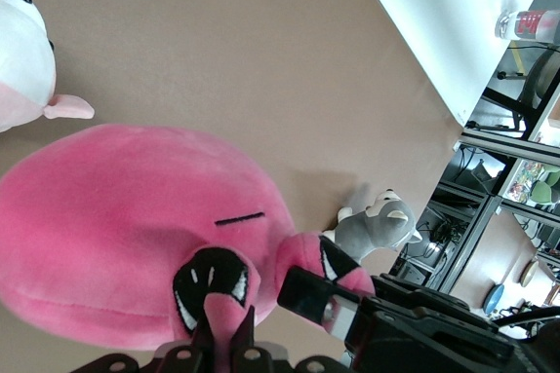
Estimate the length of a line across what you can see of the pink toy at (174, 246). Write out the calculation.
Physical size: about 12.9 cm
Edges: (82, 340), (256, 165)
Size in pixels = sqrt((256 - 82)^2 + (340 - 165)^2) = 247 px
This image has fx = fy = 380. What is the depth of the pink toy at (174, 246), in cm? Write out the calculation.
Distance from the camera = focal length * physical size / size in pixels = 380 * 12.9 / 247 = 19.8 cm
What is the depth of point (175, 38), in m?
0.51
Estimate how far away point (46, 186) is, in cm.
19.3
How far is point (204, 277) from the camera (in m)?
0.16
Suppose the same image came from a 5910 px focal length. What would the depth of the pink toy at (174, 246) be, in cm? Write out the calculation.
Distance from the camera = focal length * physical size / size in pixels = 5910 * 12.9 / 247 = 308.7 cm
